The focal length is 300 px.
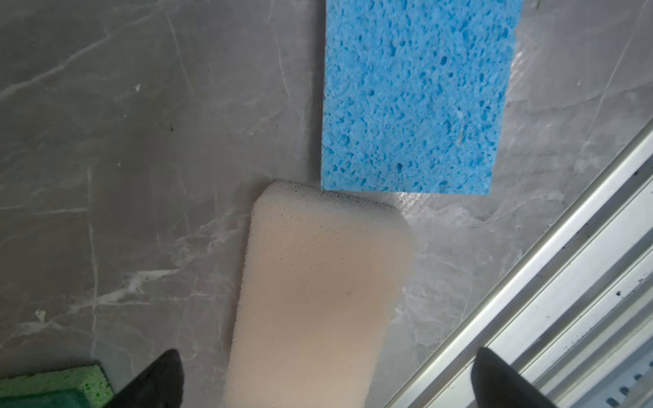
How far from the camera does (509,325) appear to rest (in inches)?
6.57

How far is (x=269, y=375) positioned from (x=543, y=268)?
0.15 m

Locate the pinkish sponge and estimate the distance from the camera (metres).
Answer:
(313, 308), 0.135 metres

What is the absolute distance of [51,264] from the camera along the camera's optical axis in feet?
0.52

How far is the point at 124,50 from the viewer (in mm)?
129

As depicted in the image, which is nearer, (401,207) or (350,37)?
(350,37)

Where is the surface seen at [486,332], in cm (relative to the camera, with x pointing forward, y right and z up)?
(16.8, 9.0, -6.7)

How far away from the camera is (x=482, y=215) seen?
0.15 meters

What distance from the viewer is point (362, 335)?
137 mm

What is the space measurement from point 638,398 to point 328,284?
0.681ft

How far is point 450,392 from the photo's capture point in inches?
7.12

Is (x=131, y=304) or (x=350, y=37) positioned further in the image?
(x=131, y=304)

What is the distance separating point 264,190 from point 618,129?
0.17 m

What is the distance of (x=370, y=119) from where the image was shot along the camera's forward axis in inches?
4.81

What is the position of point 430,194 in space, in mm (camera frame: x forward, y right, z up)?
(144, 50, 5)

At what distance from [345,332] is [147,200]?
0.369 ft

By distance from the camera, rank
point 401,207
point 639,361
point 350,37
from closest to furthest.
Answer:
point 350,37 < point 401,207 < point 639,361

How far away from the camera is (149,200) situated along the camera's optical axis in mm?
147
